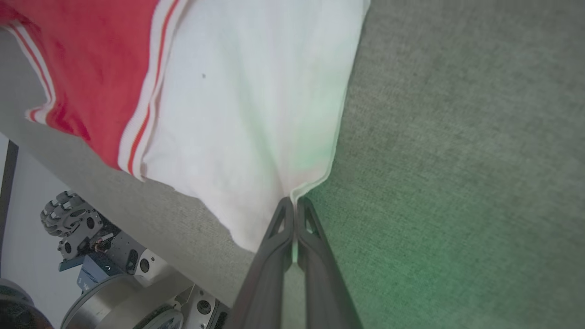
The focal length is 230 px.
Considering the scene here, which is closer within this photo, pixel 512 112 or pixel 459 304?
pixel 512 112

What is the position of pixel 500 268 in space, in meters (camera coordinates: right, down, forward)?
(0.086, 0.043, 0.089)

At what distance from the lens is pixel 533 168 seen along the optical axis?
78mm

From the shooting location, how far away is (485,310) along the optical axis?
94 mm

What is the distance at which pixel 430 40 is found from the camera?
0.080 meters

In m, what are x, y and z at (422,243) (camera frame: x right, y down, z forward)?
(0.058, 0.035, 0.098)

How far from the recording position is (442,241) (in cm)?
9.5

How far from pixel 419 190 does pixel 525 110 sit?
0.149 feet

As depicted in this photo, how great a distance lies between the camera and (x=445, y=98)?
0.082m

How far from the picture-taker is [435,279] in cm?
9.9

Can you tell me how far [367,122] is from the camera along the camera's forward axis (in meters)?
0.094

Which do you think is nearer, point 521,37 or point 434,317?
point 521,37

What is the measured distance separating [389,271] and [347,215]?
0.033 meters

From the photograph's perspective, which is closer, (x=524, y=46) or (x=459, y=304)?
(x=524, y=46)

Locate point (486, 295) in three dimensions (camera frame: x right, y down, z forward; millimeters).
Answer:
(85, 57, 93)

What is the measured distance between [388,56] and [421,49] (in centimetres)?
1.2

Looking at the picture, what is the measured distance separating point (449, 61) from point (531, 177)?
52 mm

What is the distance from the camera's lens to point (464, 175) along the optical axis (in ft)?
0.283

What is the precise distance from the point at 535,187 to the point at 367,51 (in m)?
0.080

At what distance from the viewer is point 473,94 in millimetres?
80

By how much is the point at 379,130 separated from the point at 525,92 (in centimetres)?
5.1
